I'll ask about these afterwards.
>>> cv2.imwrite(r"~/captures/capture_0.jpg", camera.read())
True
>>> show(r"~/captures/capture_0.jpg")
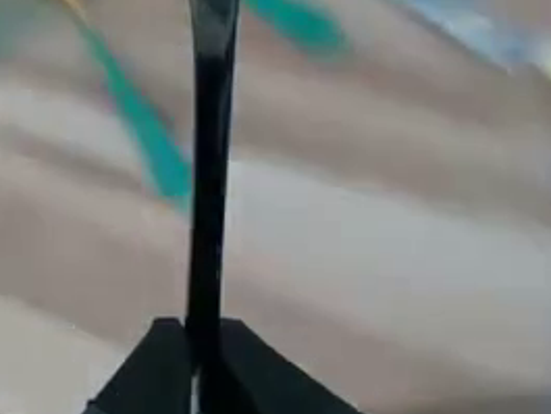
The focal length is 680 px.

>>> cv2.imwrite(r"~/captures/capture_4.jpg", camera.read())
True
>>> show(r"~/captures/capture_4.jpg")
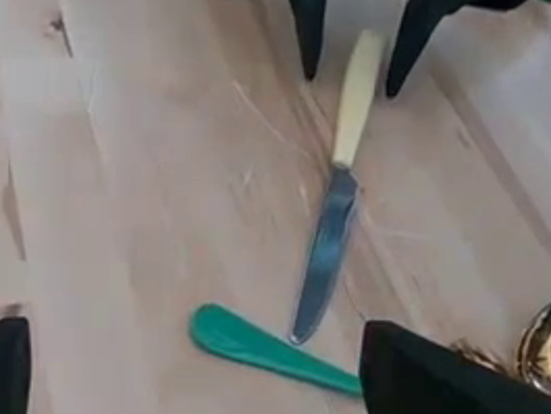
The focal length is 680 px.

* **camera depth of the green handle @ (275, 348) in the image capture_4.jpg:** 11.6 inches
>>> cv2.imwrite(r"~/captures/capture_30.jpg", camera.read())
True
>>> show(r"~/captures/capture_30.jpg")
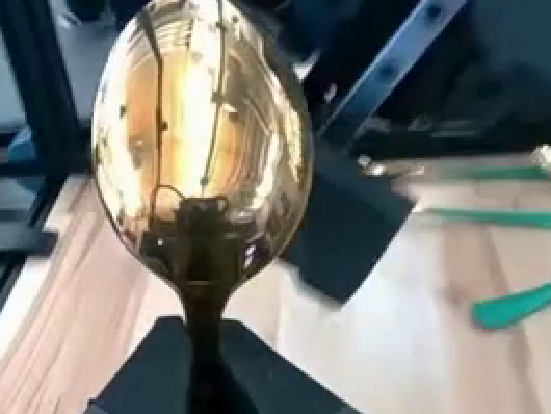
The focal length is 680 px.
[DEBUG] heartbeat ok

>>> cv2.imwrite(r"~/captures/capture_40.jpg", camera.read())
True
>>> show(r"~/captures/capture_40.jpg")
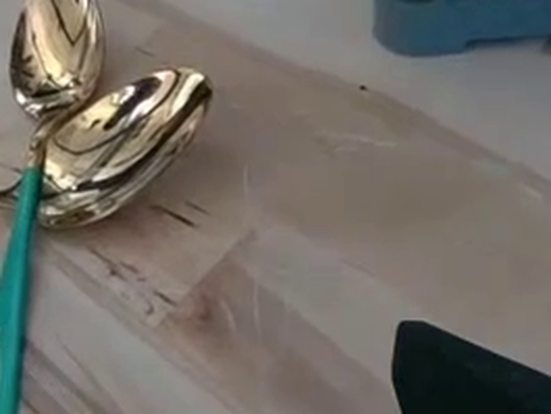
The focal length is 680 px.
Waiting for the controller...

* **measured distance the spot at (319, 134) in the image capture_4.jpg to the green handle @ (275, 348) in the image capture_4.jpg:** 5.5 inches
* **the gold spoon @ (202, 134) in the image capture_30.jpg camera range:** 3.8 inches
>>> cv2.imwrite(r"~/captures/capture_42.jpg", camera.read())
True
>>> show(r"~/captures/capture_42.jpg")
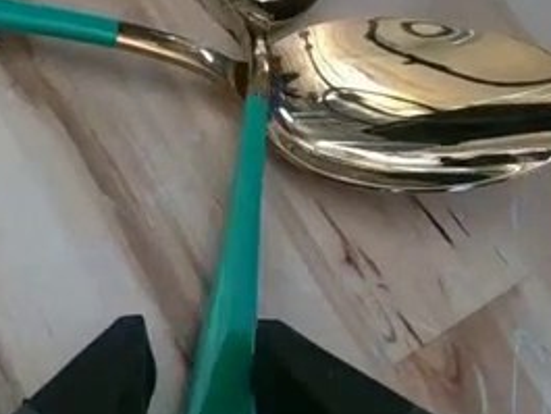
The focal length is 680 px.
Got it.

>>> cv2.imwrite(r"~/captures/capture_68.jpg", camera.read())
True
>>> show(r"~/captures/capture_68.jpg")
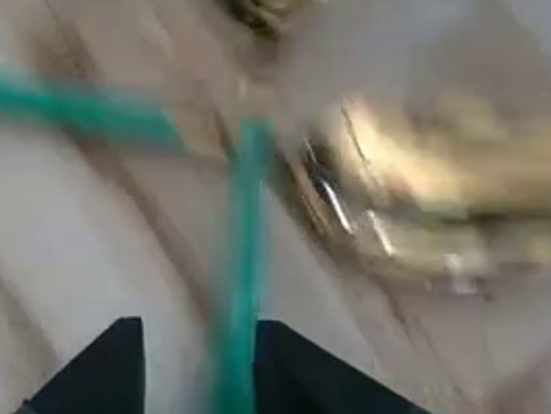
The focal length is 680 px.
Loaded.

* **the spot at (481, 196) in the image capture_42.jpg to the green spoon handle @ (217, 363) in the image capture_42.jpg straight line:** 3.1 inches
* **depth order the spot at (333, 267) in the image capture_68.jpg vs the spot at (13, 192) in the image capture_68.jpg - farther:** the spot at (333, 267) in the image capture_68.jpg
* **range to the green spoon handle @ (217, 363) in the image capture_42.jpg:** 4.3 inches
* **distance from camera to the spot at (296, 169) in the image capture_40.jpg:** 7.7 inches
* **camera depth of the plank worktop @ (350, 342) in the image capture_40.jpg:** 6.4 inches
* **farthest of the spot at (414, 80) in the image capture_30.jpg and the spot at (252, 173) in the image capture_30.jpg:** the spot at (414, 80) in the image capture_30.jpg
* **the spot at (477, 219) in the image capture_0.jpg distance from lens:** 10.9 inches
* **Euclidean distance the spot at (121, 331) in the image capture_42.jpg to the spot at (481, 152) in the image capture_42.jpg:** 3.1 inches
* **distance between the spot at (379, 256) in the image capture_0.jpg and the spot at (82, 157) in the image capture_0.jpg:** 5.1 inches
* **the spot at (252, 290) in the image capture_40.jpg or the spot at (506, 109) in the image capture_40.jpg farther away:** the spot at (506, 109) in the image capture_40.jpg
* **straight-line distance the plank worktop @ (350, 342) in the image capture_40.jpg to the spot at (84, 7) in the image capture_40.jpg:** 5.6 inches
